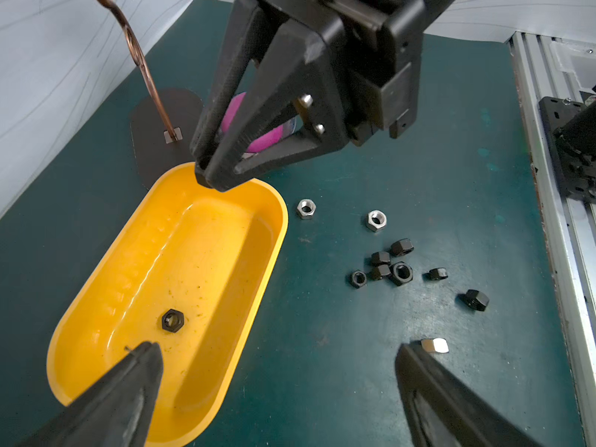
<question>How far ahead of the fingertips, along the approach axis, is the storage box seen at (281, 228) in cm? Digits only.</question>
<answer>17.8</answer>
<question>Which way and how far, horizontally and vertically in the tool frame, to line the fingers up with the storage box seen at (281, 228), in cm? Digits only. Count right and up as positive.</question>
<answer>(0.2, -4.7)</answer>
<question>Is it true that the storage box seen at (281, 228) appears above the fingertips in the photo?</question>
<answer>yes</answer>
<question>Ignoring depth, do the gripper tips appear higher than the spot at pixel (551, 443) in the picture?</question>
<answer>yes</answer>
